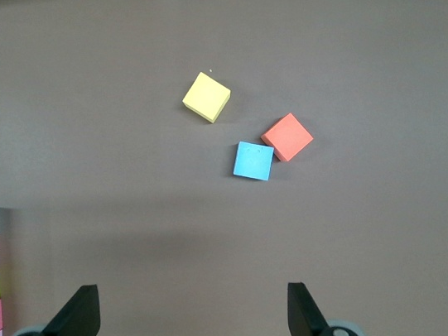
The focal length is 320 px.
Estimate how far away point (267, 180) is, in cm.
61.5
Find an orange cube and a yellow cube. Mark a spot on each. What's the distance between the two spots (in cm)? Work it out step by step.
Orange cube: at (287, 136), depth ≈ 55.3 cm
Yellow cube: at (206, 98), depth ≈ 55.2 cm
Difference across the image ≈ 15.4 cm
Depth difference = 55.3 - 55.2 = 0.1 cm
Total distance = √(difference across the image² + depth difference²) = √(15.4² + 0.1²) = 15.4 cm
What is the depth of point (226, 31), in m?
0.606
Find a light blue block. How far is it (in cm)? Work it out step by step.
Pixel: (254, 158)
Edge pixels: (236, 158), (270, 164)
Apparent size = √((270 - 236)² + (164 - 158)²) = 35 px
Physical size ≈ 6.0 cm
Depth = focal length · physical size / apparent size = 320 · 6.0 / 35 = 54.9 cm
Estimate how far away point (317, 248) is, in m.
0.618
